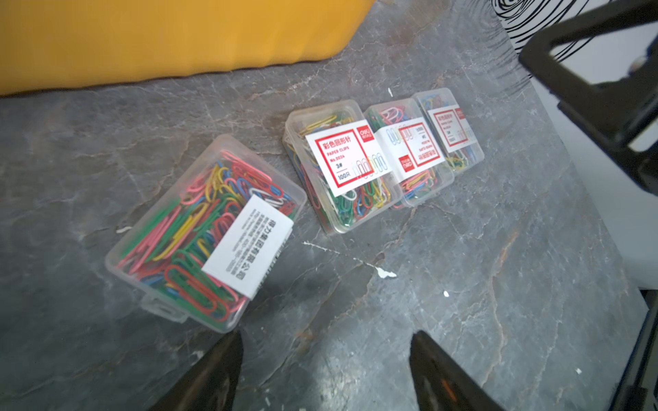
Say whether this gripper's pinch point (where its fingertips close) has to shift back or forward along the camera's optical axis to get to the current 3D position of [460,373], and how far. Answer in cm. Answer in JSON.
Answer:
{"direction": "back", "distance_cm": 2.7}

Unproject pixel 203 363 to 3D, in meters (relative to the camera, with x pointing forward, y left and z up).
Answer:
(0.074, 0.040, -0.047)

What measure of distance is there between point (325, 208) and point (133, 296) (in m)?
0.092

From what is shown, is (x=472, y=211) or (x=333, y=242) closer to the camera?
(x=333, y=242)

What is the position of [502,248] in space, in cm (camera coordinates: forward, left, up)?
(21.5, -16.4, -3.5)

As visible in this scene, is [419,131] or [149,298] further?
[419,131]

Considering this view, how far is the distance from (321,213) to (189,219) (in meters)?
0.067

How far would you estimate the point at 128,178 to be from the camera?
106 millimetres

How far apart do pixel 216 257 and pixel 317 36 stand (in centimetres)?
13.1

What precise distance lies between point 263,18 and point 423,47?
220 millimetres

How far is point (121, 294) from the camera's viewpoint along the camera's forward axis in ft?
0.309

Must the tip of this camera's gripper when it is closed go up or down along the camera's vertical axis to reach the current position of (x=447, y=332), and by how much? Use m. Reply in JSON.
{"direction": "down", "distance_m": 0.031}

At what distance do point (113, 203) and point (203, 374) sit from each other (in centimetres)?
8.2

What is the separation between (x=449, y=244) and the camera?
18.5 cm

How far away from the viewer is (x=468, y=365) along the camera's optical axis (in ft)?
0.522

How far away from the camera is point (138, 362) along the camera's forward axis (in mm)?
91

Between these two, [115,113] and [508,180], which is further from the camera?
[508,180]

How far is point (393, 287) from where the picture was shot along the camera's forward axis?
151 mm

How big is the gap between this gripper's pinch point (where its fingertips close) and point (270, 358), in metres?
0.035

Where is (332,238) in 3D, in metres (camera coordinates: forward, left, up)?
(0.143, -0.004, -0.018)

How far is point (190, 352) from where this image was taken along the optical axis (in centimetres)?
9.8

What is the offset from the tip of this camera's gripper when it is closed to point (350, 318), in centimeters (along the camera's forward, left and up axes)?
(3.7, -1.3, -0.9)

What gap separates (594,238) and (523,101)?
20.0 cm

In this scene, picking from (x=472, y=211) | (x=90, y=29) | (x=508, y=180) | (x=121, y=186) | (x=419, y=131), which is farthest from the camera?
(x=508, y=180)

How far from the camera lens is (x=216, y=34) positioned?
0.104 m

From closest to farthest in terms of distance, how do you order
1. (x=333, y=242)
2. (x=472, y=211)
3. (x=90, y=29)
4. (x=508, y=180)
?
(x=90, y=29) → (x=333, y=242) → (x=472, y=211) → (x=508, y=180)

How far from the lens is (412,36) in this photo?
0.833 ft
